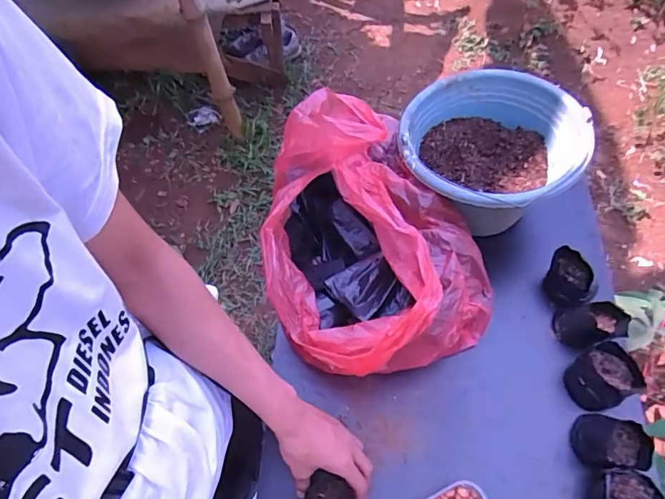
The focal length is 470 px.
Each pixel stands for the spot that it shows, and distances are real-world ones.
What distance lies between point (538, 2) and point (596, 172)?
1.033m

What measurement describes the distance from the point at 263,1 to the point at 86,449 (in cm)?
164.0

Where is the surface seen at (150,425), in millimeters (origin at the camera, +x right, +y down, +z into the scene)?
(-158, 152, 391)

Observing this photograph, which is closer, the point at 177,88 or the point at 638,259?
the point at 638,259

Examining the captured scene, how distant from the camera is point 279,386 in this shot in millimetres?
499

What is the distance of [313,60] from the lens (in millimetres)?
2076

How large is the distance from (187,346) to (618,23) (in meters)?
2.640

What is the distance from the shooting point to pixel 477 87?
755 millimetres

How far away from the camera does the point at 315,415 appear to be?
0.537 meters

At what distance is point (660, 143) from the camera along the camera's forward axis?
1.894m

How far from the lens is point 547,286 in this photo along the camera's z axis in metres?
0.715

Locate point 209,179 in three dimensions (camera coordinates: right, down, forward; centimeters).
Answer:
(-46.2, -25.9, 173.6)

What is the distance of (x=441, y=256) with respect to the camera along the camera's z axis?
63.2 cm

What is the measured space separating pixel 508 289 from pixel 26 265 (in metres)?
0.700

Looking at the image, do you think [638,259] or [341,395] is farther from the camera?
[638,259]

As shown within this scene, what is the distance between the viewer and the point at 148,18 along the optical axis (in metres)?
1.600

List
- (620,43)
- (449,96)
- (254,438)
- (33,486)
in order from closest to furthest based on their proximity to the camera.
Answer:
(33,486), (449,96), (254,438), (620,43)

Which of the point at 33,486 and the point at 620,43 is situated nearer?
the point at 33,486

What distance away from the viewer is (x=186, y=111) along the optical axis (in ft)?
6.167

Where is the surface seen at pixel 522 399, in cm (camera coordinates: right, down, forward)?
(26.9, 21.4, 66.6)

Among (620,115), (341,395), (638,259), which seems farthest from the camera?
(620,115)

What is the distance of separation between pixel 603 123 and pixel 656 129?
0.211 metres

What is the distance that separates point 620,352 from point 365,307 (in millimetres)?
336
